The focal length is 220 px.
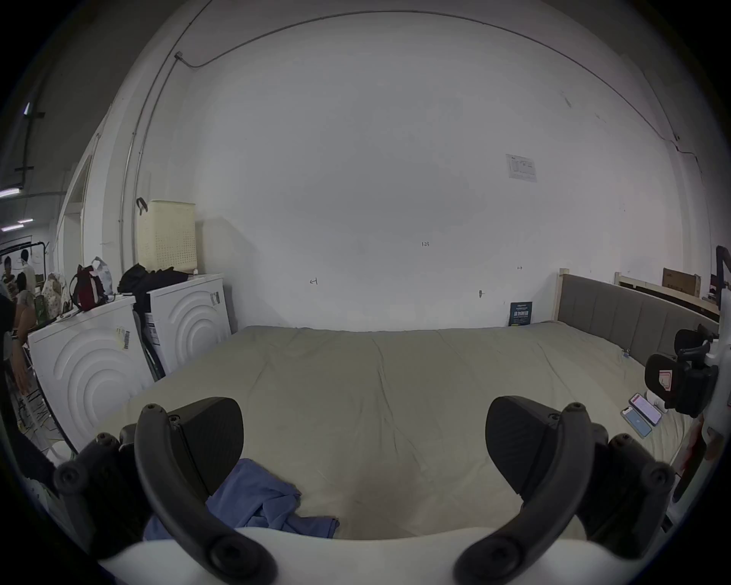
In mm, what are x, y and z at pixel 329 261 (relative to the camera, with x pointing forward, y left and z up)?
(1215, 205, 182)

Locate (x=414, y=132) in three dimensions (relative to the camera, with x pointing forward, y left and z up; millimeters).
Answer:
(1015, -284, 934)

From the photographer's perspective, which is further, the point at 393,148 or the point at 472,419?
the point at 393,148

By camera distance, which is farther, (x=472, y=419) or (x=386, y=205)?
(x=386, y=205)

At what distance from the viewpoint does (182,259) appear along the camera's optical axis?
1.039 m

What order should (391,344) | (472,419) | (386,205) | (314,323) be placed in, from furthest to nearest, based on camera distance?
(314,323) > (386,205) > (391,344) > (472,419)

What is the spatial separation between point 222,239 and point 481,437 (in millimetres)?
1693

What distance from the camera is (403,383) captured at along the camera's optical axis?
0.665 m

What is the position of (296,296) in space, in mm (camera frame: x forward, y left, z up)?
(1278, 427, -22)

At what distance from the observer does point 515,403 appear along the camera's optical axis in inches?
2.46

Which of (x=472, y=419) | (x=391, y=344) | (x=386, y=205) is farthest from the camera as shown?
(x=386, y=205)

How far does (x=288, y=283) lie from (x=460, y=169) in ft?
4.051

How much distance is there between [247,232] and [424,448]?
4.710 ft

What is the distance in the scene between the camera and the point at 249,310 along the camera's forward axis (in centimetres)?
133.7

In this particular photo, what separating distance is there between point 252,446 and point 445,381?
0.600 m

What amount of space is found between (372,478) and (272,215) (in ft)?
4.426

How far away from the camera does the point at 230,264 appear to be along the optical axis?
1.289 metres

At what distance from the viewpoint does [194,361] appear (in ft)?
2.420

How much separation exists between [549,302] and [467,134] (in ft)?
3.932

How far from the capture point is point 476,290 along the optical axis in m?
1.162

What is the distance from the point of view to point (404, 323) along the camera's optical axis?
48.71 inches

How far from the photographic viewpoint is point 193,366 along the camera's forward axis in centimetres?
69.0

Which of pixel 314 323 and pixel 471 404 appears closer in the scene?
pixel 471 404
